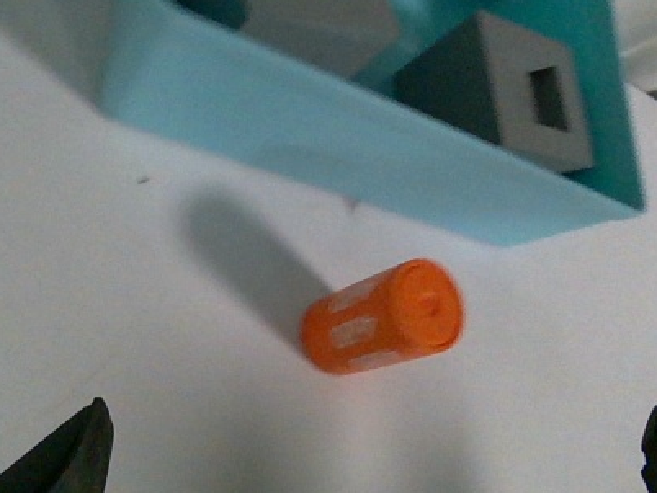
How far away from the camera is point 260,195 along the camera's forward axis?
1.203ft

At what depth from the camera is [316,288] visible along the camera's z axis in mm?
369

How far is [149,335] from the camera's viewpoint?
30.4 cm

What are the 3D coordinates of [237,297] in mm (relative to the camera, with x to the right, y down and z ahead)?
(-47, 27, 338)

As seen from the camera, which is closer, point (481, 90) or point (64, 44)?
point (64, 44)

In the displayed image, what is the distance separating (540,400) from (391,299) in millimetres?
212

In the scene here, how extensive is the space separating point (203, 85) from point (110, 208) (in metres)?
0.08

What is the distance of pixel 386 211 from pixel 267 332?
0.12 m

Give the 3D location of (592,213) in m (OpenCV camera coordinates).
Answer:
(0.159, -0.020, 0.399)

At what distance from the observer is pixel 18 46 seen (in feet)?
1.02

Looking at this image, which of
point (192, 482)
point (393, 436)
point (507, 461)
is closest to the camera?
point (192, 482)

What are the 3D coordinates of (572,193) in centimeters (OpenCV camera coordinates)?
(13.7, -3.0, 37.2)

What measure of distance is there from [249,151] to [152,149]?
0.163 ft

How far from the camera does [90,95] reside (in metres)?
0.33

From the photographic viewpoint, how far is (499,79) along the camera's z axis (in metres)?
0.38

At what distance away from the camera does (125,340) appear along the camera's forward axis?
29.7cm

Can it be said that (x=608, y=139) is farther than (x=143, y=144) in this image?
Yes

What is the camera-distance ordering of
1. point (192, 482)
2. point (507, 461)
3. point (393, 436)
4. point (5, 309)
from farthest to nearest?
point (507, 461) > point (393, 436) > point (192, 482) > point (5, 309)

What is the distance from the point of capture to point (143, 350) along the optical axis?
0.986 feet

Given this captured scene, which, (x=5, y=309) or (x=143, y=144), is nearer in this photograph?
(x=5, y=309)

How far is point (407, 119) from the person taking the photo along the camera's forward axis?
0.30 metres

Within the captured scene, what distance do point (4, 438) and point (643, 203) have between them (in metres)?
0.36

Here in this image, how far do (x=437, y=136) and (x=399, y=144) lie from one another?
0.066 feet
